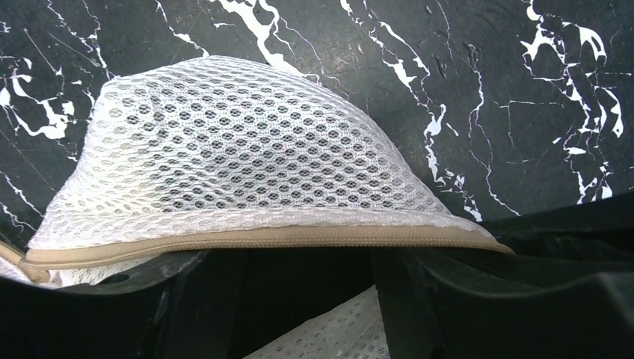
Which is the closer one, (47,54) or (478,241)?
(478,241)

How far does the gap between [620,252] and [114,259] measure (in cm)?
13.9

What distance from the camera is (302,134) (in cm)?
11.2

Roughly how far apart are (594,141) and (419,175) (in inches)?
4.86

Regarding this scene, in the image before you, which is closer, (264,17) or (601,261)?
(601,261)

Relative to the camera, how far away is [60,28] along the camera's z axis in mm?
176

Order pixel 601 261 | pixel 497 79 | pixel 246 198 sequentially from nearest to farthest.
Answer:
pixel 601 261 < pixel 246 198 < pixel 497 79

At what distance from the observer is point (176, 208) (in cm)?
10.9

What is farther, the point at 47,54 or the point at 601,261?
the point at 47,54

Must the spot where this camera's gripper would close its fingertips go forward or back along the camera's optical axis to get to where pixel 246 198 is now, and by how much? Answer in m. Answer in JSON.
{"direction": "back", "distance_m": 0.041}

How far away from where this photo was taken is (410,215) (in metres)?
0.10

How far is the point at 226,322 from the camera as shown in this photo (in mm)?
123

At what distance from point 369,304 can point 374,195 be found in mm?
74

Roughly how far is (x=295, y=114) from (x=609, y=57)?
0.748 feet

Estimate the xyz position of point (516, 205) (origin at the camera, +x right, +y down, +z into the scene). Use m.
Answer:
(0.139, 0.015, 0.216)

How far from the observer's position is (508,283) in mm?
73

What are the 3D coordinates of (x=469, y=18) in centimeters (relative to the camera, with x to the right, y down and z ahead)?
(9.7, -10.1, 19.6)

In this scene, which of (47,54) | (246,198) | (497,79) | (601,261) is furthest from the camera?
(497,79)

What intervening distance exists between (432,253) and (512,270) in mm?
21

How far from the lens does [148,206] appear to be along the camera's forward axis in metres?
0.11

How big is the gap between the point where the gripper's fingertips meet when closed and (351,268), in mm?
50

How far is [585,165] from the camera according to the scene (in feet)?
0.71

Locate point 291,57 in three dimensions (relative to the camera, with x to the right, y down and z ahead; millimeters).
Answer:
(-11, -73, 189)

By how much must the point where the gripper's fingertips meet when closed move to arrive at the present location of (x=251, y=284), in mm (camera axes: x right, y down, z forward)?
(-30, 36, 23)

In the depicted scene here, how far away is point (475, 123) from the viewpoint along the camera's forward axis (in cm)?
20.6

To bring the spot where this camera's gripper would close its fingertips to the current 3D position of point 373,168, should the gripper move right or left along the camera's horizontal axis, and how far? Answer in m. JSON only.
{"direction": "right", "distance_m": 0.023}
